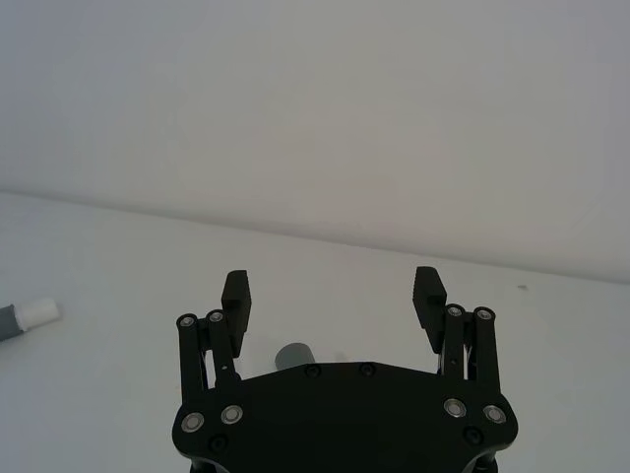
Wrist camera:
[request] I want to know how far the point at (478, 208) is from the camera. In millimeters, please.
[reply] Maybe 409 mm.
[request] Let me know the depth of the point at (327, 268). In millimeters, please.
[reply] Close to 409 mm.
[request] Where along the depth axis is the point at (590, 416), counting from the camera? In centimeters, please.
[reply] I'd say 27.6 cm.
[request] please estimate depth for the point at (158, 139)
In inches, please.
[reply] Somewhere near 18.0 in.
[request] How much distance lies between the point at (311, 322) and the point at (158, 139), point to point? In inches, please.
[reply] Just about 11.3 in.
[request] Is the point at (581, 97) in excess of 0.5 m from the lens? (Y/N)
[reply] N
